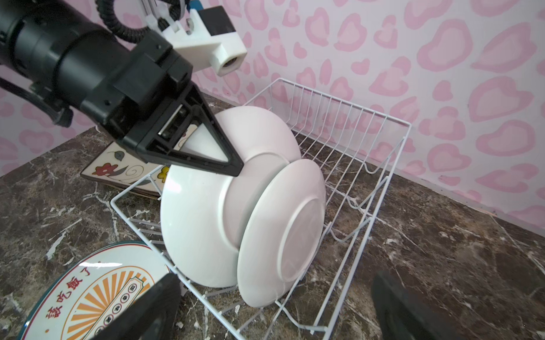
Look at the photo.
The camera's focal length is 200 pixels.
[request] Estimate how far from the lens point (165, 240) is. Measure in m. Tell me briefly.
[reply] The distance between the lens and point (165, 240) is 0.169 metres.
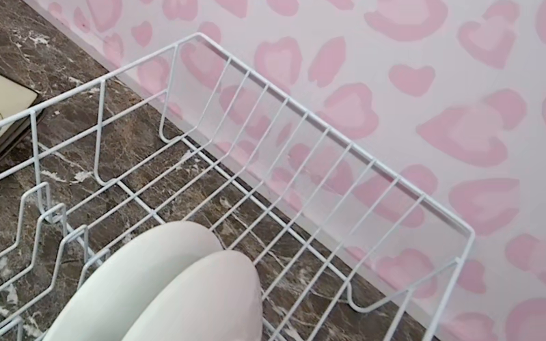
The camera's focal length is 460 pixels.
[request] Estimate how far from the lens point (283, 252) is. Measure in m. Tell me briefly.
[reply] The distance between the lens and point (283, 252) is 0.529 metres.
